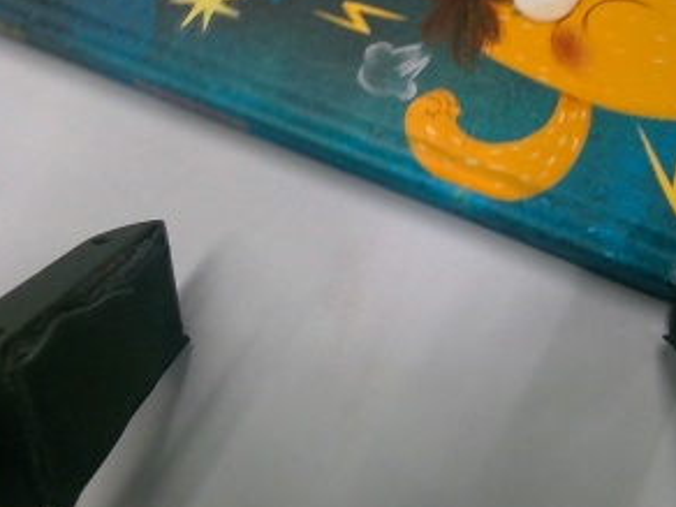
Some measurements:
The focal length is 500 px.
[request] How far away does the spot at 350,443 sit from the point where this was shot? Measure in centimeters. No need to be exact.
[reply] about 9 cm
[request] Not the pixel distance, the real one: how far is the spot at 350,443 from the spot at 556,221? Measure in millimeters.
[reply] about 54 mm
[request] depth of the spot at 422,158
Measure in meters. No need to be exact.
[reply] about 0.10 m
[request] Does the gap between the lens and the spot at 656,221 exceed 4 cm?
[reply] yes
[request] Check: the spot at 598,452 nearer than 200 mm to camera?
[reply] yes
